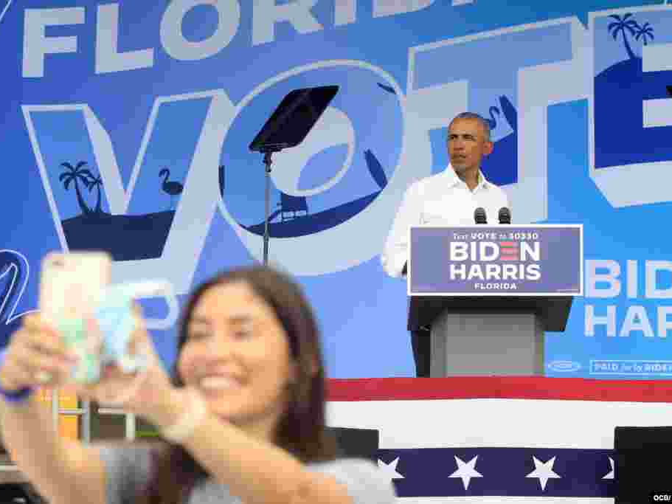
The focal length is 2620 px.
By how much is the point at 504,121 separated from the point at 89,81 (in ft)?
9.01

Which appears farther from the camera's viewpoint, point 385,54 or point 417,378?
point 385,54

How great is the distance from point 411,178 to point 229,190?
3.95ft

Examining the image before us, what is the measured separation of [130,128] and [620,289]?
3.38 metres

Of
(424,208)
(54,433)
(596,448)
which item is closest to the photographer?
(54,433)

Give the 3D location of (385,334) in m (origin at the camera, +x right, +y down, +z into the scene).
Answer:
(0.31, 0.52, 16.51)

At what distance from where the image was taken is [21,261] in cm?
1671

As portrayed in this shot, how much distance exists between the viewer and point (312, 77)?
56.1 feet

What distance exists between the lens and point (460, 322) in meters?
9.44

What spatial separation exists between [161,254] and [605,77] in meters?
3.09

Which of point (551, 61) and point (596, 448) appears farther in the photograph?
point (551, 61)

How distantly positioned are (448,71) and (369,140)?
2.25 feet

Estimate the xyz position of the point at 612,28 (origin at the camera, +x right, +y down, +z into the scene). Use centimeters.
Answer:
(180, -146, 1702)

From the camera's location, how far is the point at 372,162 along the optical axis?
55.1ft

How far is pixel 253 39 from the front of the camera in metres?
17.3

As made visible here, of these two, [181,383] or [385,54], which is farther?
[385,54]

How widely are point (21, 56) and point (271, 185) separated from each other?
1.88 metres

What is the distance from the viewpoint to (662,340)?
1627cm

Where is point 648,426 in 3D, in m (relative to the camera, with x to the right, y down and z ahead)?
(1.02, 0.57, 8.53)

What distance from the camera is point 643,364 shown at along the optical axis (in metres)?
16.2

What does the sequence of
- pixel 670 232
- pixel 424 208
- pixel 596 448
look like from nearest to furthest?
1. pixel 596 448
2. pixel 424 208
3. pixel 670 232

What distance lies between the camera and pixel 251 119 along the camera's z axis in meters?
17.1

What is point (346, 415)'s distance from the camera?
28.9 feet
